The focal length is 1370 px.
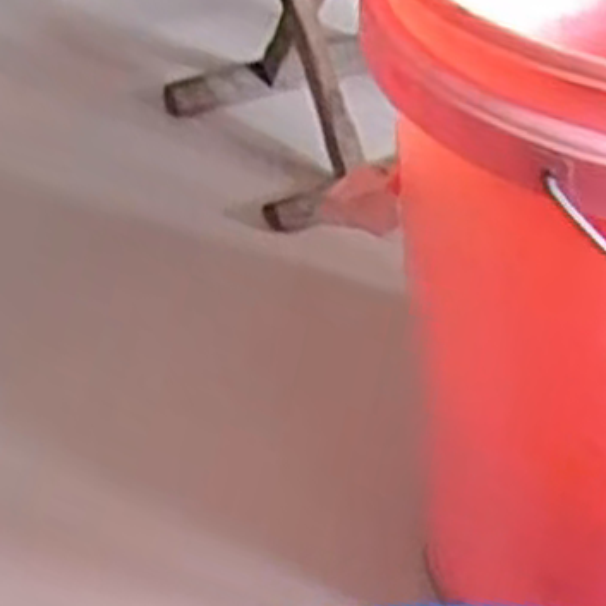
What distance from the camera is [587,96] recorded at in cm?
43.8

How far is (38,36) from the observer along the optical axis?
1.332 meters

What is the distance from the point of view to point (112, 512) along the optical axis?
0.783m

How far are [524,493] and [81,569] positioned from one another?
0.277 m

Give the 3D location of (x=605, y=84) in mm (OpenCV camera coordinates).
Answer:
(97, -70, 433)

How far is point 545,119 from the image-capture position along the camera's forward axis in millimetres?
451

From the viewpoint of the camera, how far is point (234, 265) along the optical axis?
1009 millimetres

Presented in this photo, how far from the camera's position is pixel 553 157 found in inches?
17.78

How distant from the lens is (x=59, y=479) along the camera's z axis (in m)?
0.812

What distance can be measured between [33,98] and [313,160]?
10.98 inches

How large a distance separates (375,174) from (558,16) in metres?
0.193

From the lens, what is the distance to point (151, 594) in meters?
0.730

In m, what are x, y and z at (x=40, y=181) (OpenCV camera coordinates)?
(-0.198, -0.092, 1.061)

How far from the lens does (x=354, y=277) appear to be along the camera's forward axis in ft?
3.174

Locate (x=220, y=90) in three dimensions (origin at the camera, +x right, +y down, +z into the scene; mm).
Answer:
(-68, -178, 1156)
